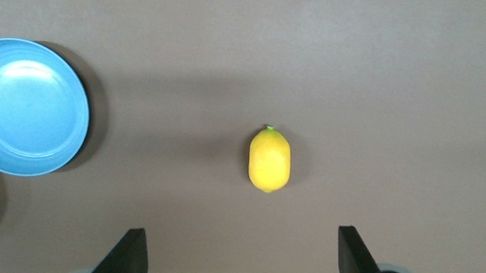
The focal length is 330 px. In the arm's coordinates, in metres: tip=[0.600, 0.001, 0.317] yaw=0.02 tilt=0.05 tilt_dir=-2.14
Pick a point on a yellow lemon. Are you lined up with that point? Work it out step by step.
Yellow lemon: pixel (269, 166)
Going straight down, the gripper lands at: (261, 118)
Gap right in the picture ≈ 0.011 m
Gap up in the picture ≈ -0.051 m
Picture right, in the arm's axes = (cos(yaw), sin(yaw)) = (cos(0.02), sin(0.02)) = (1.000, 0.020)
Picture up, in the arm's axes = (-sin(yaw), cos(yaw)) = (-0.020, 1.000)
Move = gap right × picture right + gap up × picture up = 0.011 × (1.000, 0.020) + (-0.051) × (-0.020, 1.000) = (0.012, -0.051) m
Goal = tip + move = (0.600, 0.001) + (0.012, -0.051) = (0.612, -0.050) m
Length of the move = √(0.012² + (-0.051)²) = 0.052 m
Lined up (within 0.02 m)? 0.052 ≥ 0.02, so no
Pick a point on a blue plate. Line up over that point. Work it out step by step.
Blue plate: pixel (40, 104)
Going straight down, the gripper lands at: (261, 118)
Gap right in the picture ≈ -0.322 m
Gap up in the picture ≈ 0.024 m
Picture right, in the arm's axes = (cos(yaw), sin(yaw)) = (cos(0.02), sin(0.02)) = (1.000, 0.020)
Picture up, in the arm's axes = (-sin(yaw), cos(yaw)) = (-0.020, 1.000)
Move = gap right × picture right + gap up × picture up = -0.322 × (1.000, 0.020) + 0.024 × (-0.020, 1.000) = (-0.322, 0.018) m
Goal = tip + move = (0.600, 0.001) + (-0.322, 0.018) = (0.278, 0.019) m
Length of the move = √((-0.322)² + 0.018²) = 0.323 m
Lined up before moving (within 0.02 m)? 0.323 ≥ 0.02, so no
